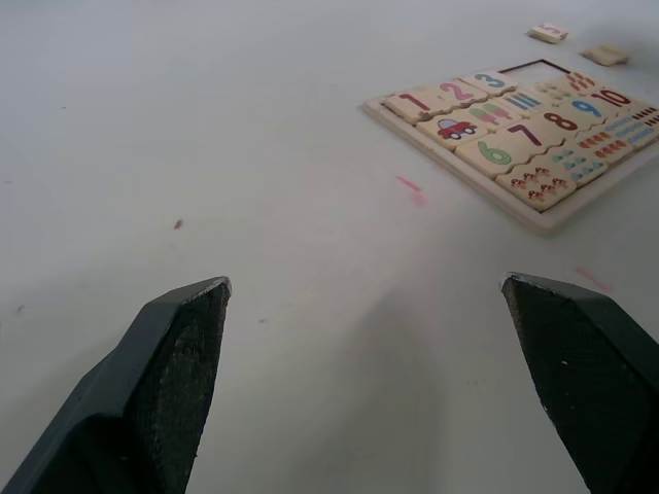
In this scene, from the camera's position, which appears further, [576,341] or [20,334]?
[20,334]

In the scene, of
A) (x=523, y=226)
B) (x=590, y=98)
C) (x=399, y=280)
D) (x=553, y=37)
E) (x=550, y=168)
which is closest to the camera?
(x=399, y=280)

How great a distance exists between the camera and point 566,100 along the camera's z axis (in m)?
0.28

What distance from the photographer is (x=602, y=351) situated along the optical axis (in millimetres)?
67

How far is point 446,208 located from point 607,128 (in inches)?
5.98

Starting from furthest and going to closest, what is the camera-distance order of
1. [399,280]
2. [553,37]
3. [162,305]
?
[553,37], [399,280], [162,305]

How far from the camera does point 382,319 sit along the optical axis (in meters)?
0.14

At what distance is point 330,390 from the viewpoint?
12.0 cm

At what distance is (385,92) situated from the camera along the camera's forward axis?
0.26 m

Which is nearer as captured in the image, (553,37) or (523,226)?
(523,226)

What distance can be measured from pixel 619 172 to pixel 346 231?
0.552ft

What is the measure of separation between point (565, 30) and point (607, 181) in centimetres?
26.2

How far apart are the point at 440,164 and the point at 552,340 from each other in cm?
14.3

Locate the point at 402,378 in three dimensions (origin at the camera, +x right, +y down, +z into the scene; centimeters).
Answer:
(2.2, 4.1, 12.7)

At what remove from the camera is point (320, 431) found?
112 mm

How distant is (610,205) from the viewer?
20.4 cm

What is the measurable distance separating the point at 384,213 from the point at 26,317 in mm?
135

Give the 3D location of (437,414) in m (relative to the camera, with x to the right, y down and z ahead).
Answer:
(0.032, 0.049, 0.120)

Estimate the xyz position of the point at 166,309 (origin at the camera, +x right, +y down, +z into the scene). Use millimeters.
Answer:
(-29, 11, 72)

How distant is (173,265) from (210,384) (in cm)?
7.1

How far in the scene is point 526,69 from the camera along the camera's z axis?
31.8cm

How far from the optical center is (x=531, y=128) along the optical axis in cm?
24.3

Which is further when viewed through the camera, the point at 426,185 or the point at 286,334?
the point at 426,185
